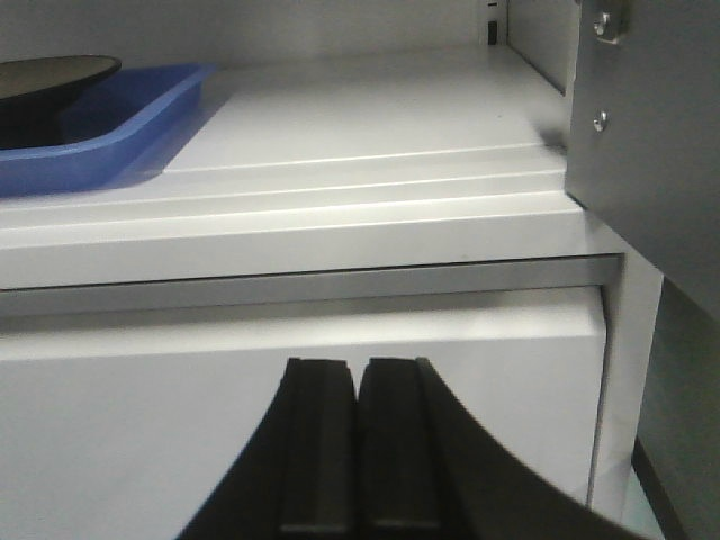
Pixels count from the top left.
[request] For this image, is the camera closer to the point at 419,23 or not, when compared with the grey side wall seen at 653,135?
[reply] No.
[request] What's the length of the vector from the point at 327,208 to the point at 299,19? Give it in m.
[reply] 0.43 m.
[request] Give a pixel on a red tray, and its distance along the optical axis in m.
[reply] Not visible.
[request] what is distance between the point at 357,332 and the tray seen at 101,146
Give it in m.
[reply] 0.17 m.
